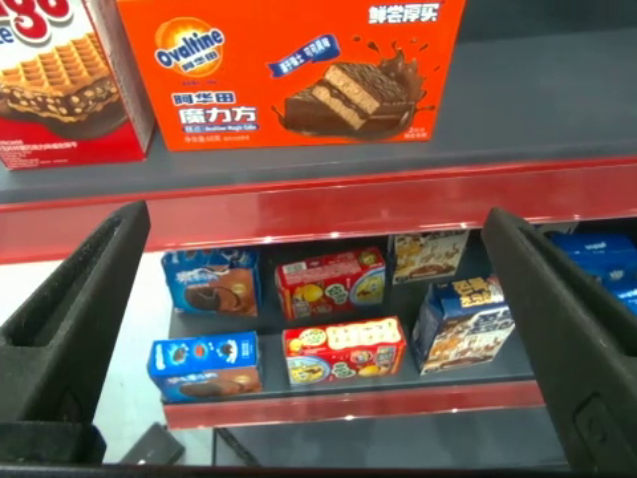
The direct distance between the surface at (x=612, y=60) and the surface at (x=36, y=146) works out to 37.0 centimeters.
Looking through the camera, the surface at (x=609, y=125) is about 25.3 centimeters away.
From the look of it, the surface at (x=612, y=60) is 30.0 centimeters from the camera.
The segment joining the surface at (x=158, y=150) and the surface at (x=230, y=173) has a length of 5.4 centimeters.
